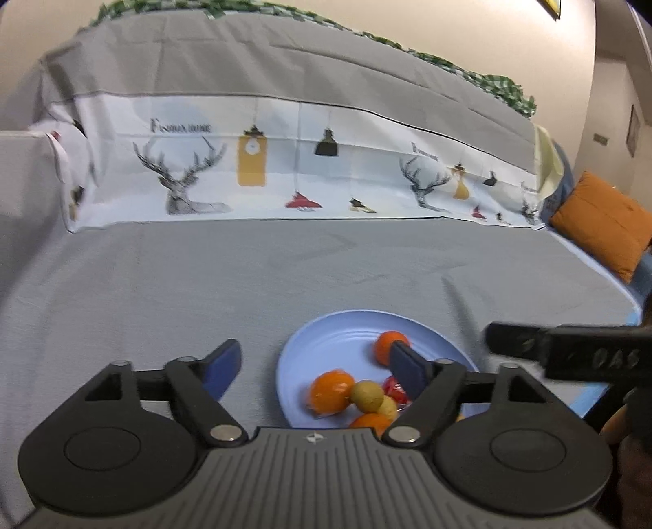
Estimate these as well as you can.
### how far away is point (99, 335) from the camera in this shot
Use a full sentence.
The depth of point (99, 335) is 9.4 in.

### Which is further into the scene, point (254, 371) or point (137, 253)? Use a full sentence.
For point (254, 371) versus point (137, 253), the deeper object is point (137, 253).

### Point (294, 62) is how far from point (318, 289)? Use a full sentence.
Measured in 3D, the distance from point (318, 289) to point (294, 62) is 20.1 in.

